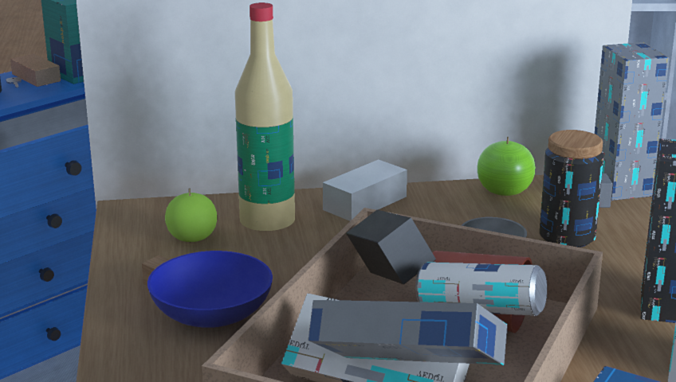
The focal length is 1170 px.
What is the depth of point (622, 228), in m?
1.578
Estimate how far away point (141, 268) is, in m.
1.476
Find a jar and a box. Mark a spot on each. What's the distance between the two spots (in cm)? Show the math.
Jar: pixel (571, 188), depth ≈ 148.4 cm
Box: pixel (630, 115), depth ≈ 161.3 cm
Difference across the image ≈ 14.7 cm
Depth difference = 161.3 - 148.4 = 12.9 cm
Total distance = √(difference across the image² + depth difference²) = √(14.7² + 12.9²) = 19.6 cm
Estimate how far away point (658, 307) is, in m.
1.346
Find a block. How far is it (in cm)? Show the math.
Position in the image: (364, 189)
Edges: (323, 207), (407, 172)
Apparent size = √((407 - 323)² + (207 - 172)²) = 91 px
Actual size ≈ 13.1 cm
Distance from the camera = focal length · actual size / apparent size = 1170 · 13.1 / 91 = 168.4 cm
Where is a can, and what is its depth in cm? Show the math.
Position in the image: (484, 286)
Edges: (415, 286), (546, 290)
Apparent size = √((546 - 415)² + (290 - 286)²) = 131 px
Actual size ≈ 14.0 cm
Distance from the camera = focal length · actual size / apparent size = 1170 · 14.0 / 131 = 125.0 cm
